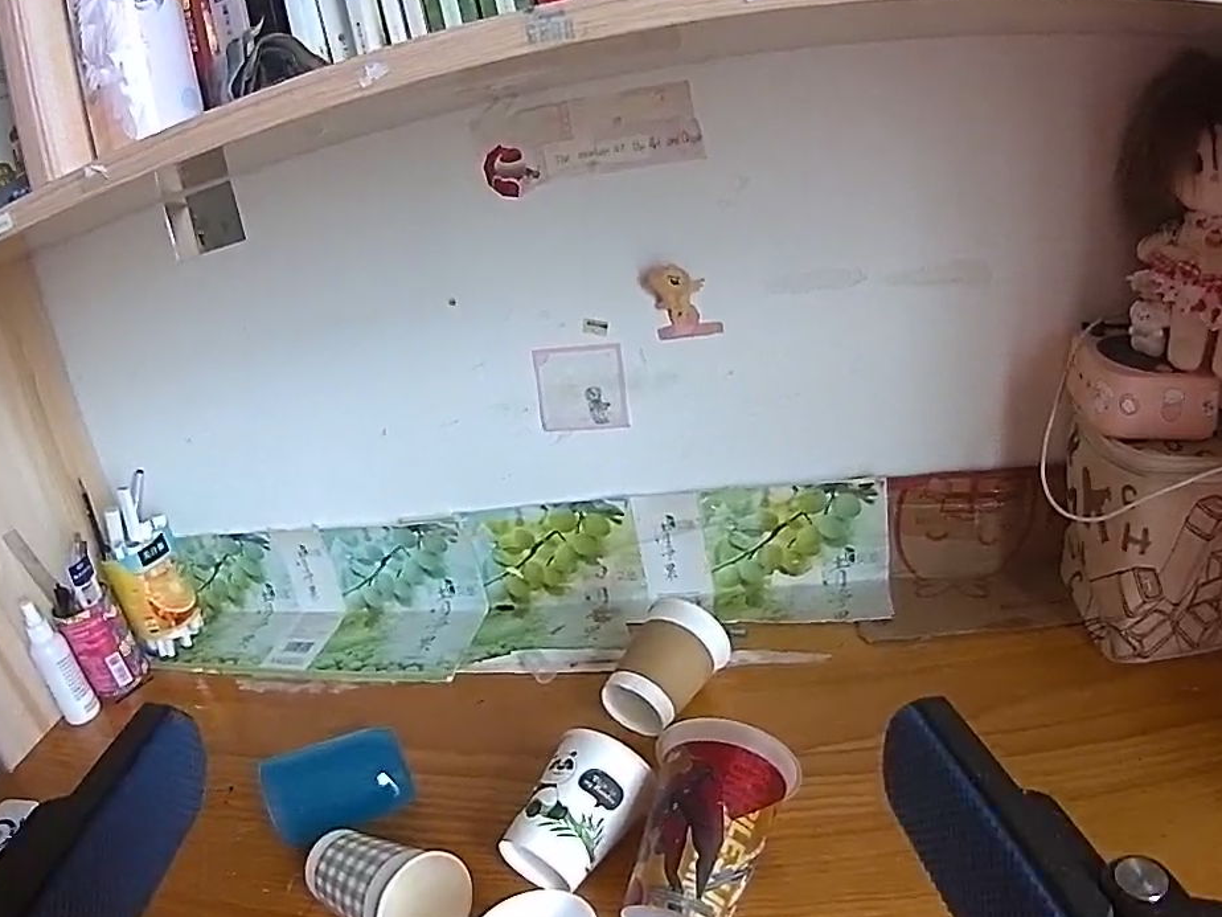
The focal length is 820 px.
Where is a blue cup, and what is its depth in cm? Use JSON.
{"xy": [337, 782], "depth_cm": 50.2}
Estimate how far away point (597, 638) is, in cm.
67.2
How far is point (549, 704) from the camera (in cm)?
60.8
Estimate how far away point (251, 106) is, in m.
0.300
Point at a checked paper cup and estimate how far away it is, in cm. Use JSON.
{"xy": [386, 896], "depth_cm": 38.6}
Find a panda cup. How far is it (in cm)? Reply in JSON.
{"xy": [574, 807], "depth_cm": 43.5}
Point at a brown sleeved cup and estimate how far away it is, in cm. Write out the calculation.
Pixel: (664, 663)
Endpoints: (628, 635), (694, 696)
Size in pixels = √((694 − 628)² + (696 − 635)²) = 90 px
True size ≈ 6.3 cm
Distance = focal length × true size / size in pixels = 820 × 6.3 / 90 = 57.4 cm
